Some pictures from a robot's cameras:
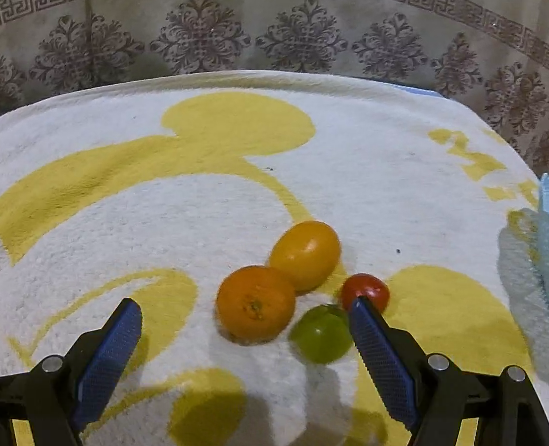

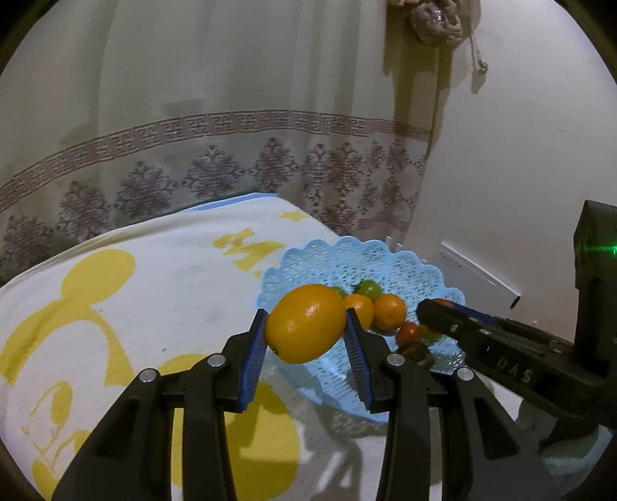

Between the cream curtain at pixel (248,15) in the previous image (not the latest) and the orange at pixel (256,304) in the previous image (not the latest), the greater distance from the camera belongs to the cream curtain.
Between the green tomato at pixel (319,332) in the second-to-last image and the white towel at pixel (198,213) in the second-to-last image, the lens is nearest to the green tomato.
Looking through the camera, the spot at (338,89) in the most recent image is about 0.441 m away.
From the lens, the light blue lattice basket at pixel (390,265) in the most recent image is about 0.282 m away.
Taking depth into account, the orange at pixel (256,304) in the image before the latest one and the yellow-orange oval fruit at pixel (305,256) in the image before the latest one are 0.042 m apart.
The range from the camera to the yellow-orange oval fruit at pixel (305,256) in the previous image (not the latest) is 0.161 m.
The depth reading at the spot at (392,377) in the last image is 0.069 m.
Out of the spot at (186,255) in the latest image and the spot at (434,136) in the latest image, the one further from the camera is the spot at (434,136) in the latest image.
